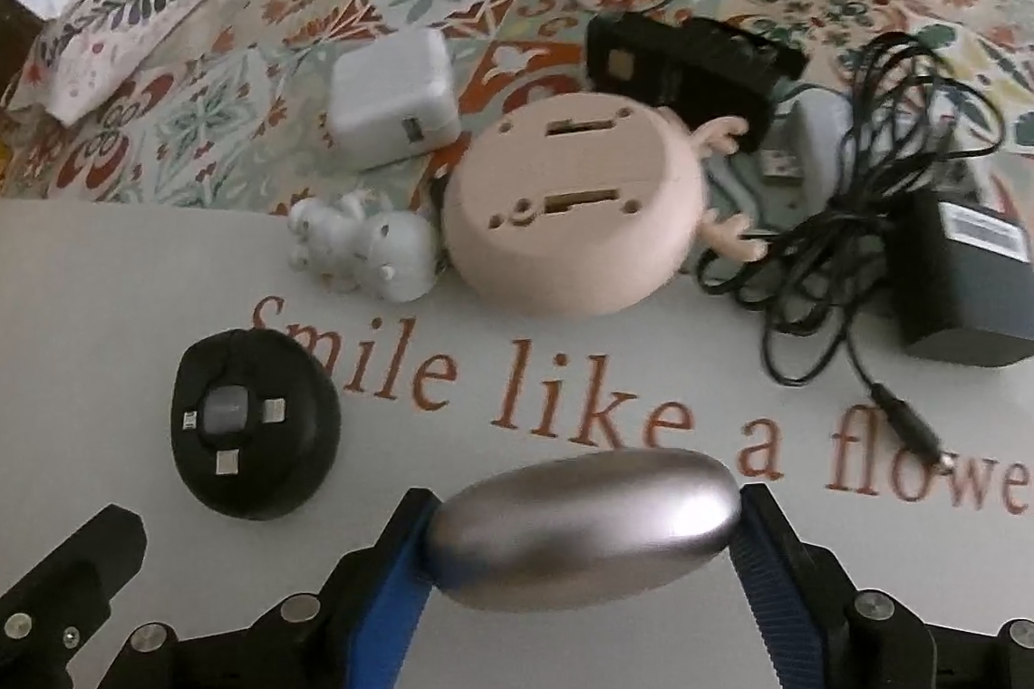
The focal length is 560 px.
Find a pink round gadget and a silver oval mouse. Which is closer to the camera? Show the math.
Pink round gadget: at (574, 206), depth ≈ 13.1 cm
Silver oval mouse: at (589, 529), depth ≈ 9.3 cm
Depths: 9.3 < 13.1
Closer to the camera: silver oval mouse
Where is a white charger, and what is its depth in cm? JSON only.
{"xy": [393, 92], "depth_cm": 16.1}
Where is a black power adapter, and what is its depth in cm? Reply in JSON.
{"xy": [962, 276], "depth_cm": 12.4}
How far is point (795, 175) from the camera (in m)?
0.17
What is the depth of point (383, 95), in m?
0.16
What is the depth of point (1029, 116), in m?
0.19
